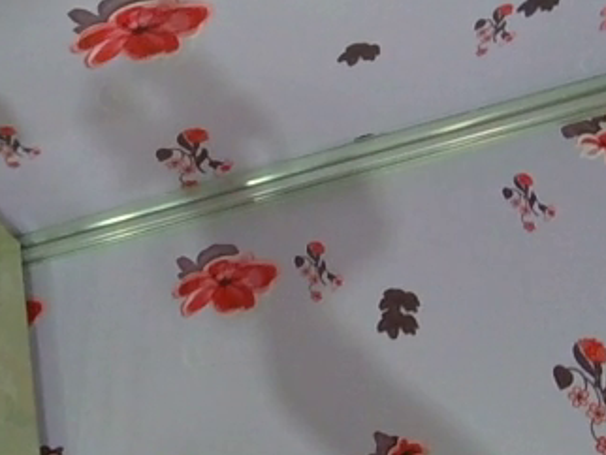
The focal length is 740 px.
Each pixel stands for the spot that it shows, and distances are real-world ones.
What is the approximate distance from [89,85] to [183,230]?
10.10 inches

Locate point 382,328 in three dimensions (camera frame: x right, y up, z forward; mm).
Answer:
(84, -108, 812)

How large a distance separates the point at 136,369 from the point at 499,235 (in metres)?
0.428

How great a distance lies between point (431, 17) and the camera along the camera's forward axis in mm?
722

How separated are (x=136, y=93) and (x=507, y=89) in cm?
42.7

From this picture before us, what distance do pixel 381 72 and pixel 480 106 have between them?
171 mm

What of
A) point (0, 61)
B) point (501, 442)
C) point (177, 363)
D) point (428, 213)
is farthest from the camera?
point (428, 213)

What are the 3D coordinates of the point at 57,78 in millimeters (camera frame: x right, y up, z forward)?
(-219, 134, 639)

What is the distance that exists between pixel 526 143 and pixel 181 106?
1.343 feet

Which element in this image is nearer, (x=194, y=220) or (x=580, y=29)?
(x=580, y=29)

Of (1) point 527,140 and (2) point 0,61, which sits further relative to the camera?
(1) point 527,140

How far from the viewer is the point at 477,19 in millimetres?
742

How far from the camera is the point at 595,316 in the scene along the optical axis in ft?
2.636

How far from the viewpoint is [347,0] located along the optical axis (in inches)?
26.25

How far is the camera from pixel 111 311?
0.836 metres

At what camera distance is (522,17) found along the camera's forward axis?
759 millimetres

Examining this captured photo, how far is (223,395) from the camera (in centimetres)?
79.1

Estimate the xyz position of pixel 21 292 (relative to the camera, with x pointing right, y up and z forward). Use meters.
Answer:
(-0.309, -0.071, 0.784)

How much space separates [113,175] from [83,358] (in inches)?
8.25

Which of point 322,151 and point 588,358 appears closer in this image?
point 588,358

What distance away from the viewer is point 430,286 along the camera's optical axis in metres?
0.828

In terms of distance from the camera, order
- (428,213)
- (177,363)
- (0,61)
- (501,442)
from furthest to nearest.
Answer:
(428,213)
(177,363)
(501,442)
(0,61)

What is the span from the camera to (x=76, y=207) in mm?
829
